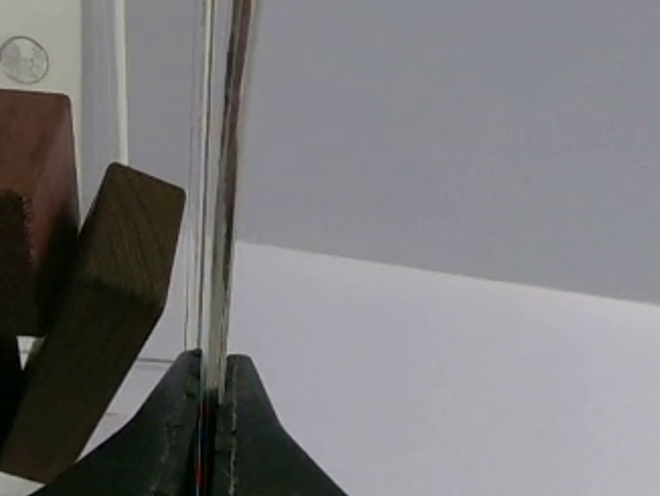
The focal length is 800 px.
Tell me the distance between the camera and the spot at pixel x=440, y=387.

76.7 centimetres.

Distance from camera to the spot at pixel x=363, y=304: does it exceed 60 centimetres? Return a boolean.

True

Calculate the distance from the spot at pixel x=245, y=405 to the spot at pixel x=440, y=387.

67.5 centimetres.

